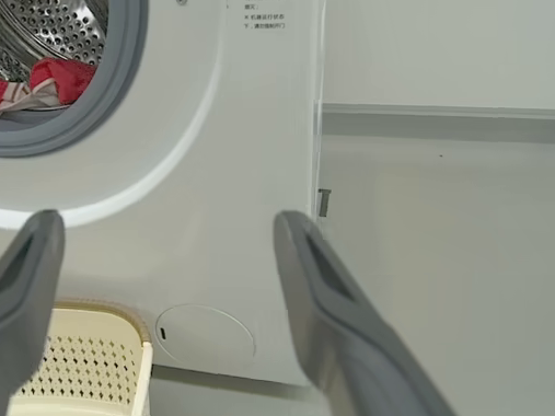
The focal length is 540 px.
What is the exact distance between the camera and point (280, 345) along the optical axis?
21.10 inches

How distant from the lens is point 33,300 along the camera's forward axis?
0.240 ft

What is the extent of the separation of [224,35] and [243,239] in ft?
0.57

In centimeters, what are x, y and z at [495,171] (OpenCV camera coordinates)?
(33.6, -6.0, 95.2)

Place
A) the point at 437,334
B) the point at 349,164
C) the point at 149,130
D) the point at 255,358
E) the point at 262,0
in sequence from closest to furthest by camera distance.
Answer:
the point at 262,0 → the point at 149,130 → the point at 255,358 → the point at 437,334 → the point at 349,164

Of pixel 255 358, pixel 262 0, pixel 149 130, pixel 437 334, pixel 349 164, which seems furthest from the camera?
pixel 349 164

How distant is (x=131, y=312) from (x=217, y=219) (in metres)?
0.15

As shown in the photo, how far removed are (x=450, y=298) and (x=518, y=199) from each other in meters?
0.25

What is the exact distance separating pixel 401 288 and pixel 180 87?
444mm

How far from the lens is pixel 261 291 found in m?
0.50

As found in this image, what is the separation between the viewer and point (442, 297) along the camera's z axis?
72.6 centimetres

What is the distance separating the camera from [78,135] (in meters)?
0.43

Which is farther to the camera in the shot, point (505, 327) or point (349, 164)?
point (349, 164)

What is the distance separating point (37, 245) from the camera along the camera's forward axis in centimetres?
7.9

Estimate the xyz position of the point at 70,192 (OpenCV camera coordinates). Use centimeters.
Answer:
(-18.7, -1.3, 46.8)

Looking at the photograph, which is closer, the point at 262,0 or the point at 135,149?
the point at 262,0

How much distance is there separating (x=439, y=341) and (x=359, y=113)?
47.5cm

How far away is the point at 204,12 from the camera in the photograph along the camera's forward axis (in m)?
0.37

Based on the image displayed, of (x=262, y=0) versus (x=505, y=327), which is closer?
(x=262, y=0)

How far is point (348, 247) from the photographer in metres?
0.79

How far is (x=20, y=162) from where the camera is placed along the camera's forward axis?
1.495 feet

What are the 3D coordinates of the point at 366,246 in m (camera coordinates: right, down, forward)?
(0.117, 0.053, 0.797)

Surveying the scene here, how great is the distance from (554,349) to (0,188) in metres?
0.61
